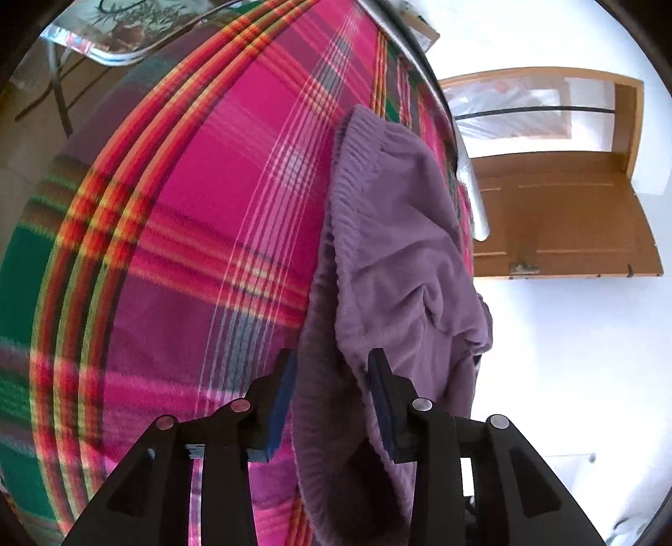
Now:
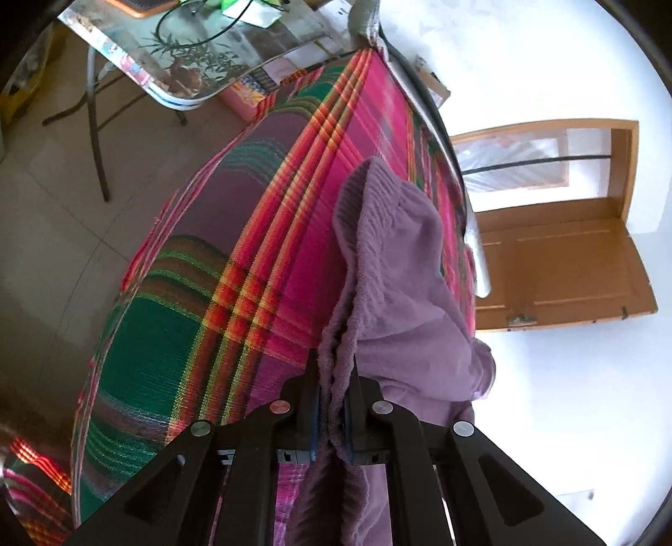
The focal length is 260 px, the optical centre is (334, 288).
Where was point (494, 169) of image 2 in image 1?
[492, 114]
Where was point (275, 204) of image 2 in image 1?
[155, 107]
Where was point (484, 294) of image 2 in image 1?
[482, 237]
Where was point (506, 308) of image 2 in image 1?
[507, 255]
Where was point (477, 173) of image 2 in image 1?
[473, 118]
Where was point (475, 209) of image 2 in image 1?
[470, 151]
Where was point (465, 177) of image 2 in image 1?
[460, 119]
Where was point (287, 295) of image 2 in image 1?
[163, 202]
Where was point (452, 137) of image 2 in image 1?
[443, 77]
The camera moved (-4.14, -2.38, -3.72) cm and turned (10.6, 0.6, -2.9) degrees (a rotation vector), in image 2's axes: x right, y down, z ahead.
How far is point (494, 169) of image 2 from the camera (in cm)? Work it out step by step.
Match in image 1: (492, 114)
Lens distortion: too large to triangulate
Depth by eye ~ 145.9 cm
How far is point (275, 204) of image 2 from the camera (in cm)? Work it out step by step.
Match in image 1: (155, 107)
Lens distortion: too large to triangulate
Depth by eye ~ 11.6 cm
